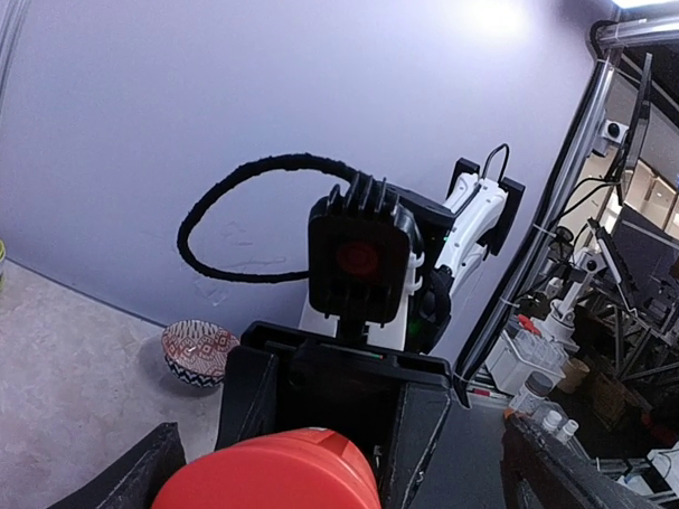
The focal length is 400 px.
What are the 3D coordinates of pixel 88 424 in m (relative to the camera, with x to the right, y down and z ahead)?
(-0.283, 0.193, 0.357)

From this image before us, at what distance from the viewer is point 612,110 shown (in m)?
0.56

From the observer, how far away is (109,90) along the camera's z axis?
0.53m

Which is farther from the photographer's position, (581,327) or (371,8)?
(581,327)

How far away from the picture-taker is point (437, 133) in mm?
587

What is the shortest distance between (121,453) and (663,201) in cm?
533.2

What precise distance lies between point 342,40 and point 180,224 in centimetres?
38.7

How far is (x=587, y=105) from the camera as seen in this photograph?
1.846 ft

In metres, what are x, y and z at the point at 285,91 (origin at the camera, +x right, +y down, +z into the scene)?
(-0.080, -0.244, 0.555)

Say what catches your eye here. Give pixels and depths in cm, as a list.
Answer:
- patterned bowl [198, 352]: 53.7 cm

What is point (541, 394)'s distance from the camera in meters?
0.64

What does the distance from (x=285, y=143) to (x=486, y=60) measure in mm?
347

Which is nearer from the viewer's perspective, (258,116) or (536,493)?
(536,493)

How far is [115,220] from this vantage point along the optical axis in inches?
23.74

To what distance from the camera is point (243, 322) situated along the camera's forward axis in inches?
26.70

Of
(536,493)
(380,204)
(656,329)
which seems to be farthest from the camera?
(656,329)

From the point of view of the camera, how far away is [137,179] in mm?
583

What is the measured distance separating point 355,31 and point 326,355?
52.3 cm
